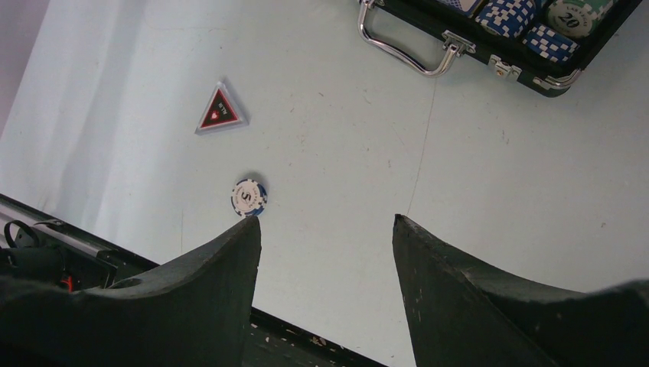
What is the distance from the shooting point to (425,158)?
12.48 inches

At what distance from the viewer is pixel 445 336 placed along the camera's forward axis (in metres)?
0.083

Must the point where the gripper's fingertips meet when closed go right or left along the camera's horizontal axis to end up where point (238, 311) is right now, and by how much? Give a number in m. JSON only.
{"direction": "left", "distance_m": 0.029}

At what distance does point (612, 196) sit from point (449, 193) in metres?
0.125

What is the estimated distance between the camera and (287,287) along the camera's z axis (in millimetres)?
344

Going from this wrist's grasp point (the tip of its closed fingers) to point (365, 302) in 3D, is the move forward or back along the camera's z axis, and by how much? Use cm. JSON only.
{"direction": "forward", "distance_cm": 16.7}

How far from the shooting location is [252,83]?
0.397 meters

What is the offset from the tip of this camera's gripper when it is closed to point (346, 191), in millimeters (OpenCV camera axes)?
(20, -10, 189)

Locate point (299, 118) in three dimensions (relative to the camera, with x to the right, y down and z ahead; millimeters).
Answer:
(-31, -74, 369)

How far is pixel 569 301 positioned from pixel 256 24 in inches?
17.43

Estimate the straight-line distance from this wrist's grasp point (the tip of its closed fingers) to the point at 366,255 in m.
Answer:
0.184

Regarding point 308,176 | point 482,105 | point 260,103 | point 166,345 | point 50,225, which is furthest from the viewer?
point 50,225

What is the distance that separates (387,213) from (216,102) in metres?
0.244

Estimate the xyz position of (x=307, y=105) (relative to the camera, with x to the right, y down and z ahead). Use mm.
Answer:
(-22, -88, 368)

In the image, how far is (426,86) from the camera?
328 mm

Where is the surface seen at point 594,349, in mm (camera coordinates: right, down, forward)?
(34, 21, 41)

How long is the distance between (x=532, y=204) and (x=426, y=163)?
0.096 metres

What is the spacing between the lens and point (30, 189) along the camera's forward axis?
50.4 centimetres

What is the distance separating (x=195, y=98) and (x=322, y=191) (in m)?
0.217

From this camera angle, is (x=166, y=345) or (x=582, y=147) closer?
(x=166, y=345)

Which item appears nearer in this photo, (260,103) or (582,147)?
(582,147)

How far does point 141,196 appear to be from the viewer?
427 mm

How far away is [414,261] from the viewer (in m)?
0.110

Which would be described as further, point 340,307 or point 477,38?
point 340,307

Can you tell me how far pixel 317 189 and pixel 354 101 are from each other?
102 millimetres

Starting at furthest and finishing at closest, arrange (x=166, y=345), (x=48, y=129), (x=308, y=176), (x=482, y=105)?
(x=48, y=129) → (x=308, y=176) → (x=482, y=105) → (x=166, y=345)

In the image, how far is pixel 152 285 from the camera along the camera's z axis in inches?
2.78
